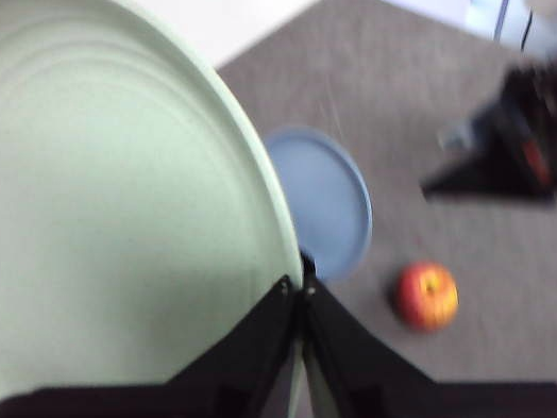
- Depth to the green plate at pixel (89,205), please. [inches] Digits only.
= 6.9
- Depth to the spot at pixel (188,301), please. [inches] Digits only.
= 6.6
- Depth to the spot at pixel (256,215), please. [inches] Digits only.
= 5.9
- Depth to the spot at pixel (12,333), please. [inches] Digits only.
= 7.9
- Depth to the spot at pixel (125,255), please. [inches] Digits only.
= 6.9
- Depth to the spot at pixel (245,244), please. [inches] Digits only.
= 6.1
